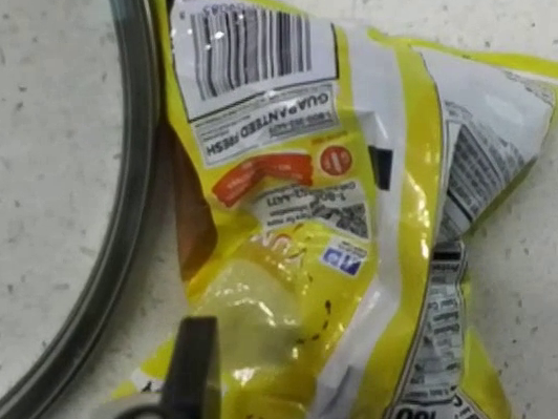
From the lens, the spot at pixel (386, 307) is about 187 mm away.
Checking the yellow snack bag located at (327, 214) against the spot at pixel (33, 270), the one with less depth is the yellow snack bag located at (327, 214).
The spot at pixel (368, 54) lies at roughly 196 mm from the camera.
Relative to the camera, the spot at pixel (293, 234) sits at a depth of 201 mm.
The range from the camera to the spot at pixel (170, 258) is 240 mm.
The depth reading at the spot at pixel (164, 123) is 217 mm.
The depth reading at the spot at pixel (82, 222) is 232 mm.
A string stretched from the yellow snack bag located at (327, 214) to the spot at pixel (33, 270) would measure 95 mm.
